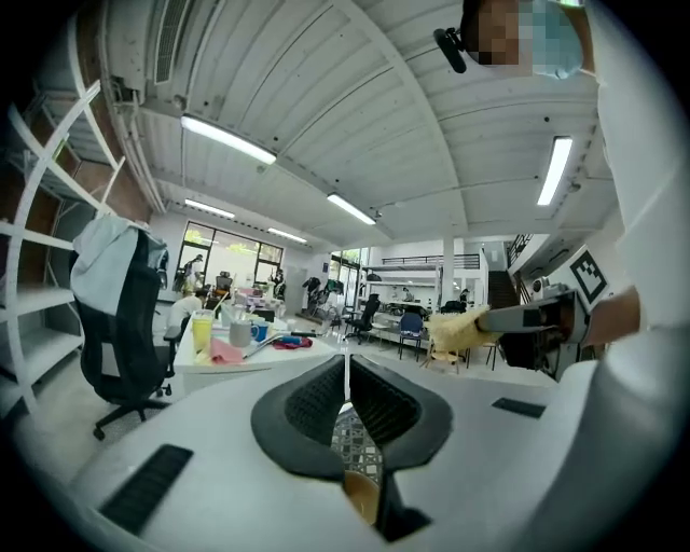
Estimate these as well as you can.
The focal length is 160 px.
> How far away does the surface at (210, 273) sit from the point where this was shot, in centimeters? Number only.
398.2
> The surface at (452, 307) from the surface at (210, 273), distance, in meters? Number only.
6.266
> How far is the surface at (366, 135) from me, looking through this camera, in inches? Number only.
63.3
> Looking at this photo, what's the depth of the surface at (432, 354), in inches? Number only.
82.6
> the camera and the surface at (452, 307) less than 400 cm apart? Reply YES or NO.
YES
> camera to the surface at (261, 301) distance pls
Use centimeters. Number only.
230.6
